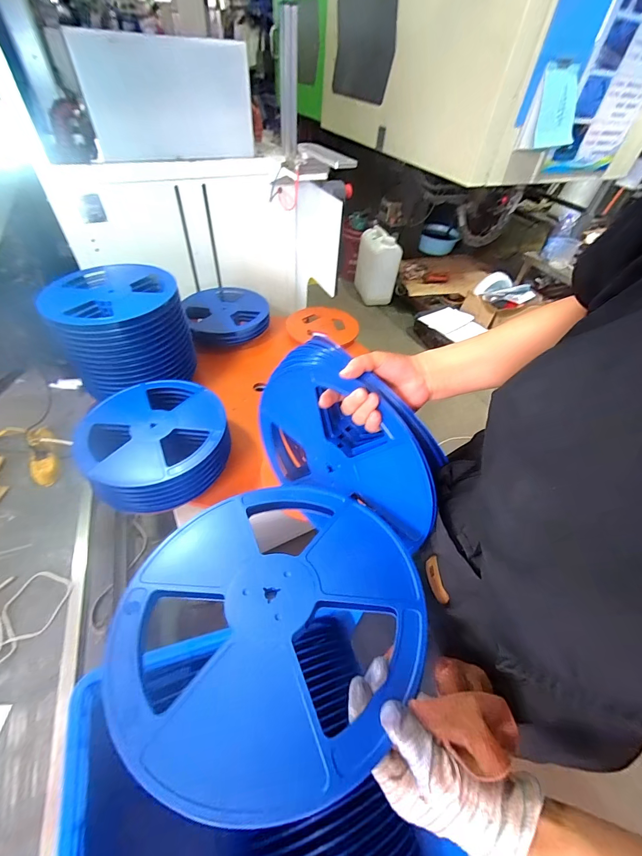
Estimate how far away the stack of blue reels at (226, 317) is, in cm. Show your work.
Endpoints: (184, 314), (270, 314)
Real size ≈ 31.5 cm
Size in the image = 270 − 184 = 86 px
Focal length ≈ 340 px
Depth = focal length × real size ÷ size in the image = 340 × 31.5 ÷ 86 = 124.5 cm
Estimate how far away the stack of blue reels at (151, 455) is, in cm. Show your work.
Endpoints: (72, 447), (231, 447)
Real size ≈ 38.2 cm
Size in the image = 231 − 72 = 159 px
Depth = focal length × real size ÷ size in the image = 340 × 38.2 ÷ 159 = 81.7 cm
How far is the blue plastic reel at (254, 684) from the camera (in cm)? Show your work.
Endpoints: (269, 488), (267, 828)
Real size ≈ 37.1 cm
Size in the image = √((269 − 267)² + (828 − 488)²) = 340 px
Depth = focal length × real size ÷ size in the image = 340 × 37.1 ÷ 340 = 37.1 cm
